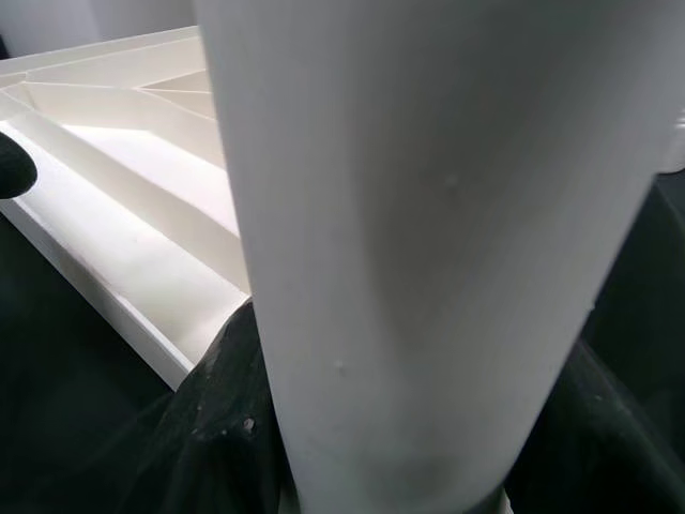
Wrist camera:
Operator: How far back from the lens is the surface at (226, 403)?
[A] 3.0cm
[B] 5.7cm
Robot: [B]
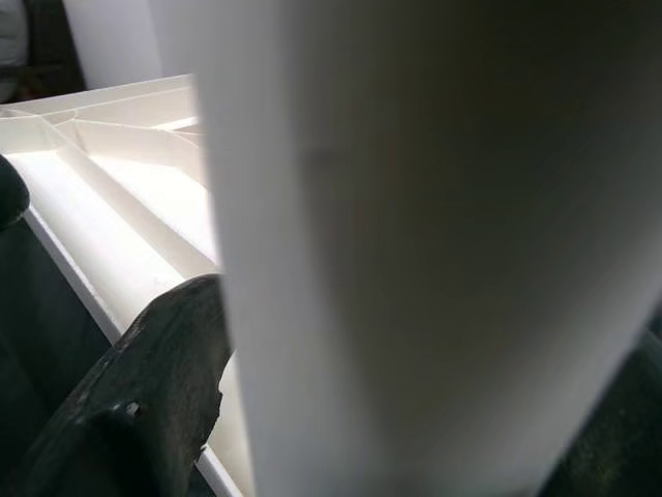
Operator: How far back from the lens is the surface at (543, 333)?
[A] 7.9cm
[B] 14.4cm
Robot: [A]
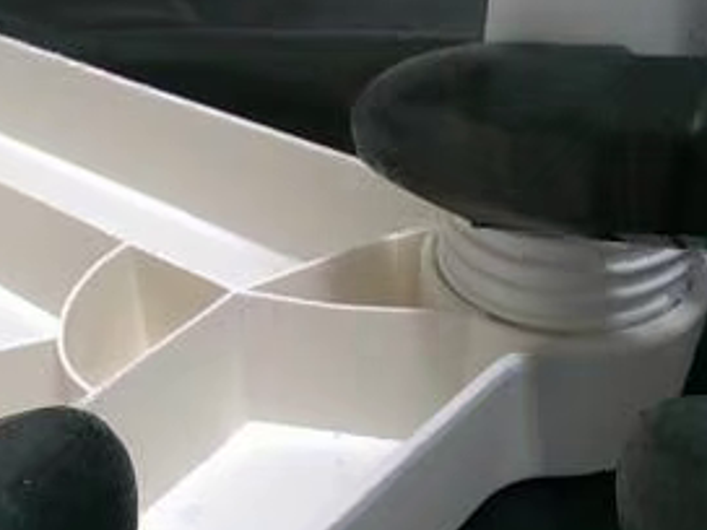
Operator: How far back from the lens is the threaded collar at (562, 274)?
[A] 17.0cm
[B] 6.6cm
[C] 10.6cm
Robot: [A]
